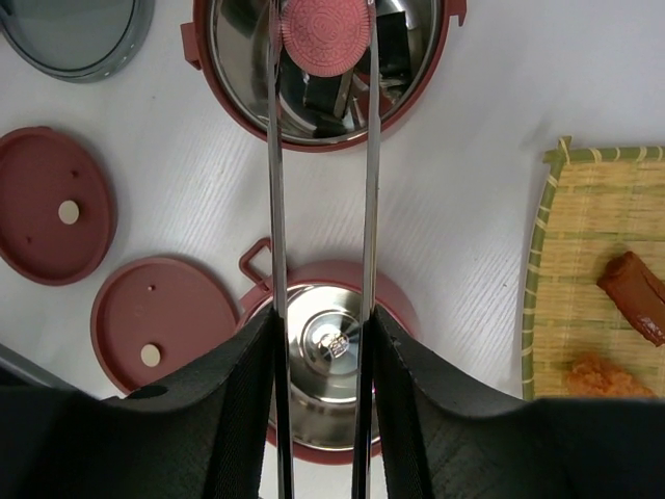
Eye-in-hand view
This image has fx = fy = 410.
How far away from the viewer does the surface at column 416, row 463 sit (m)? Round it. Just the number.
0.07
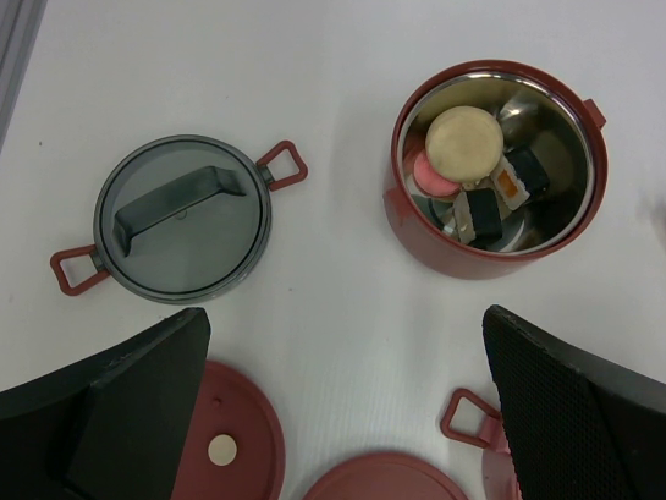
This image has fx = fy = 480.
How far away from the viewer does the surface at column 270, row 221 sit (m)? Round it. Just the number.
0.39
